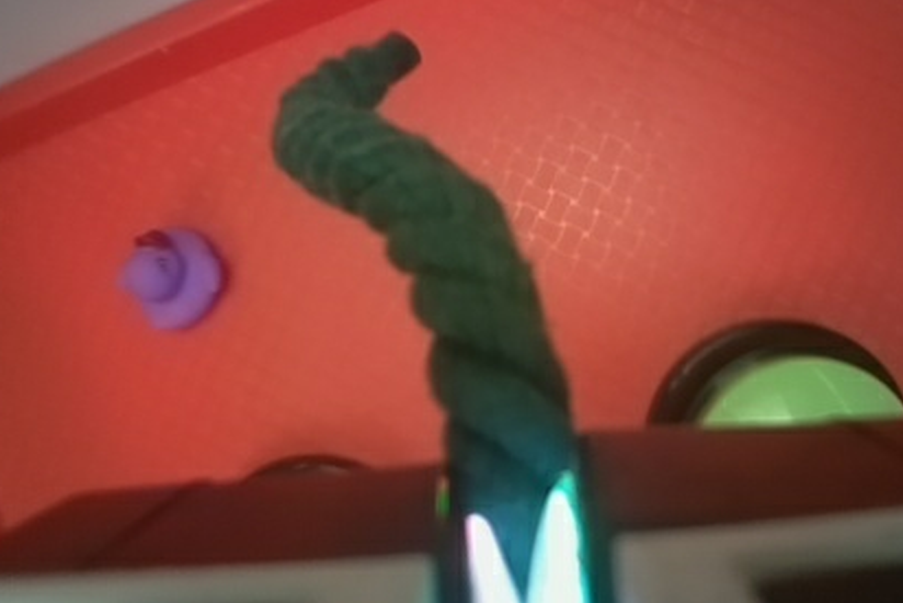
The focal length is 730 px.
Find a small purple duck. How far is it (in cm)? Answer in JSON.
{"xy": [176, 275], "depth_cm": 23.0}
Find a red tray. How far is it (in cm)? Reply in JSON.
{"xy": [706, 33], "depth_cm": 24.0}
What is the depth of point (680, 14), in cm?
24.0
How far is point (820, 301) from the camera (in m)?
0.239
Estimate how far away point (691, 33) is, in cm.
24.0
